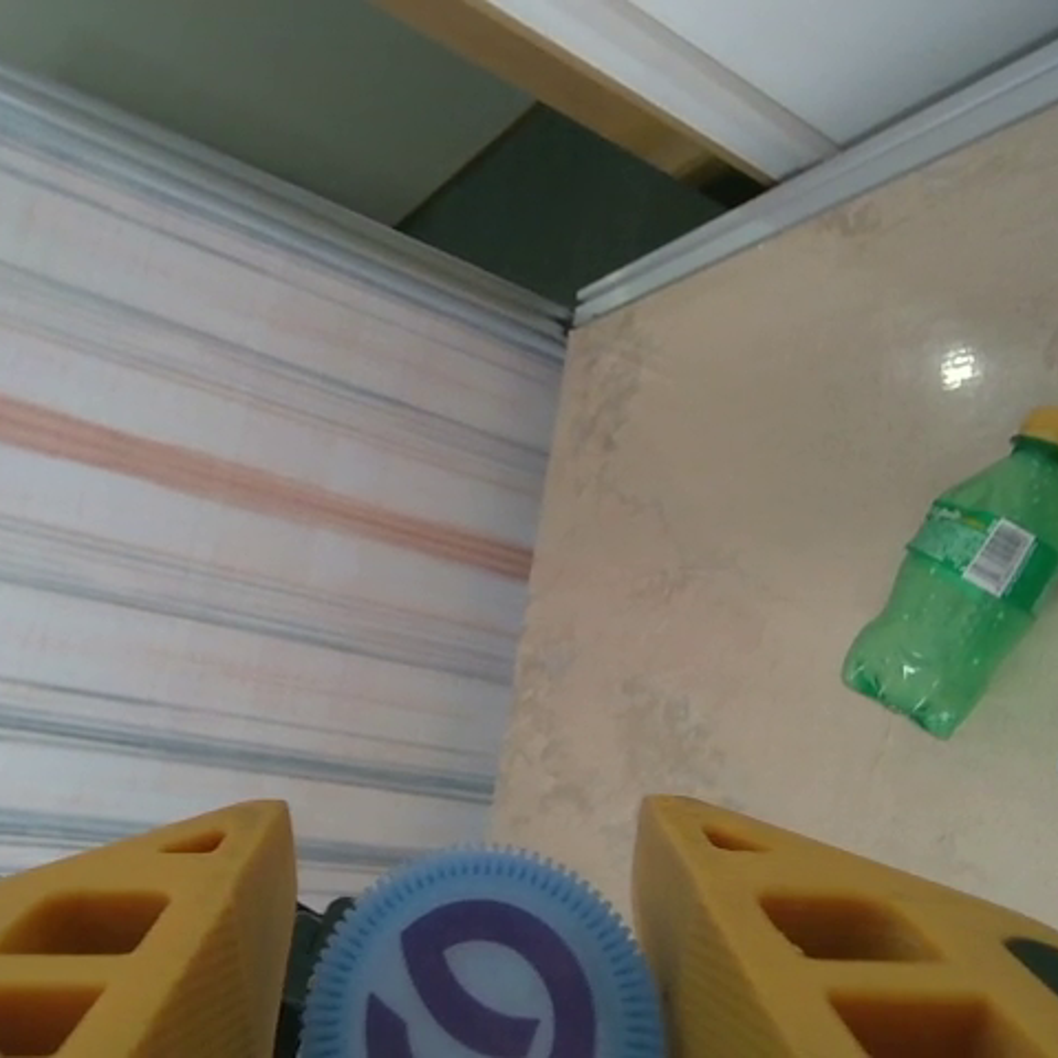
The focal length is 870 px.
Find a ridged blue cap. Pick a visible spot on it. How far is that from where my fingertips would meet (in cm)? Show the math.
Where the fingertips would meet: pixel (466, 836), depth ≈ 9.4 cm
Ridged blue cap: pixel (477, 970), depth ≈ 7.5 cm
Ahead = object depth - fingertip depth = 7.5 - 9.4 = -1.9 cm
Right of the fingertips ≈ 0.1 cm
Down from the fingertips ≈ 0.5 cm
Distance = √(ahead² + right² + down²) = √((-1.9)² + 0.1² + 0.5²) = 2.0 cm
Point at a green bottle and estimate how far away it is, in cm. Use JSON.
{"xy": [962, 596], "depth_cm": 38.9}
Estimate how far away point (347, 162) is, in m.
3.419
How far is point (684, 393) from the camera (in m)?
0.682
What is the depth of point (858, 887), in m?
0.071
